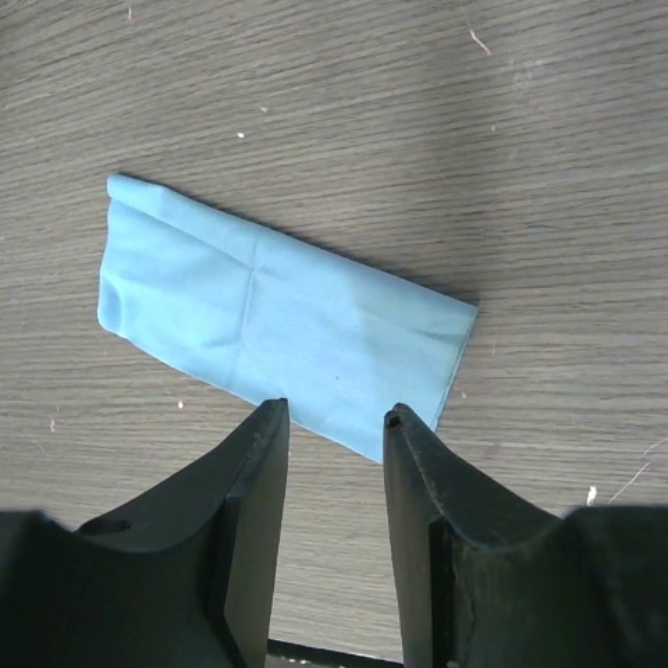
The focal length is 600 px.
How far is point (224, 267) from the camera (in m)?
0.208
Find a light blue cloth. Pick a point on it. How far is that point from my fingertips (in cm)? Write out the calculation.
Where the fingertips would meet: at (331, 414), depth ≈ 14.9 cm
Light blue cloth: at (279, 320), depth ≈ 21.1 cm
Ahead = object depth − fingertip depth = 21.1 − 14.9 = 6.2 cm
Right of the fingertips ≈ -1.9 cm
Down from the fingertips ≈ -2.5 cm
Distance = √(ahead² + right² + down²) = √(6.2² + (-1.9)² + (-2.5)²) = 6.9 cm
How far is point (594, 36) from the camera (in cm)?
14.9
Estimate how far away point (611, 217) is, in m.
0.164
